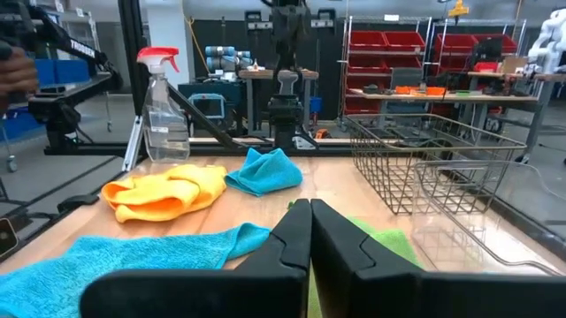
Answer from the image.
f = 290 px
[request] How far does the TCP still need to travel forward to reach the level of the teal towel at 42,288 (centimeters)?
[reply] 13.5 centimeters
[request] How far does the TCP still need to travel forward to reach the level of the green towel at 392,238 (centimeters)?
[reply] 17.9 centimeters
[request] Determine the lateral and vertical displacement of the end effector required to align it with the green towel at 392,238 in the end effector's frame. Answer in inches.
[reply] right by 4.4 inches, then down by 5.6 inches
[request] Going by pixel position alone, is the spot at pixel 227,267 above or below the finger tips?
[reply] below
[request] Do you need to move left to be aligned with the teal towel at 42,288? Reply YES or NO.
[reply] YES
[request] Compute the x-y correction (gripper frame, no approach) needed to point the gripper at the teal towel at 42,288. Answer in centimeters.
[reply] left by 26.4 centimeters, then down by 17.4 centimeters
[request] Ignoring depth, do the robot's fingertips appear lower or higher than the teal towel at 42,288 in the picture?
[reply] higher
